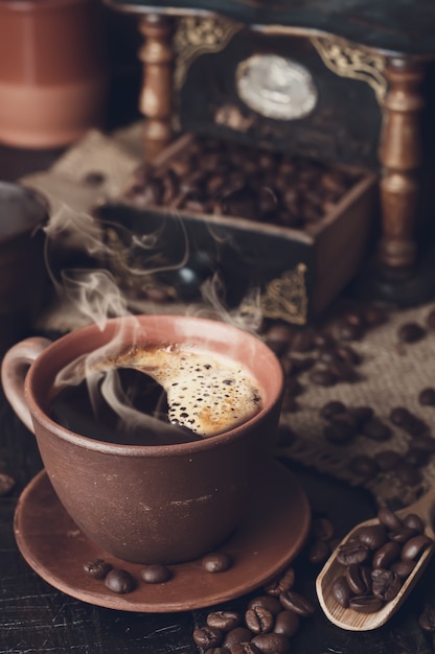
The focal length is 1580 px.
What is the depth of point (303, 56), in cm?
84.7
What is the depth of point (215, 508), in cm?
58.9
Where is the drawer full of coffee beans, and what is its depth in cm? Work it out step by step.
Pixel: (243, 227)
Edges: (98, 214), (370, 235)
Size in the image = sqrt((370 - 98)^2 + (235 - 214)^2) = 273 px
Real size ≈ 14.1 cm
Depth = focal length * real size / size in the image = 1580 * 14.1 / 273 = 81.6 cm
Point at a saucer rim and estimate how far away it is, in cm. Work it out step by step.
Pixel: (191, 566)
Edges: (26, 560), (302, 545)
Size in the image = sqrt((302 - 26)^2 + (560 - 545)^2) = 276 px
Real size ≈ 10.5 cm
Depth = focal length * real size / size in the image = 1580 * 10.5 / 276 = 60.1 cm
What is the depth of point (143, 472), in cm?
57.0
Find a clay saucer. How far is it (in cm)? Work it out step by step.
Pixel: (188, 579)
Edges: (23, 556), (303, 543)
Size in the image = sqrt((303 - 23)^2 + (556 - 543)^2) = 280 px
Real size ≈ 10.8 cm
Depth = focal length * real size / size in the image = 1580 * 10.8 / 280 = 60.9 cm
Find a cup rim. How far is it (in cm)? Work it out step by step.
Pixel: (165, 447)
Edges: (27, 401), (282, 389)
Size in the image = sqrt((282 - 27)^2 + (401 - 389)^2) = 255 px
Real size ≈ 9.3 cm
Depth = focal length * real size / size in the image = 1580 * 9.3 / 255 = 57.6 cm
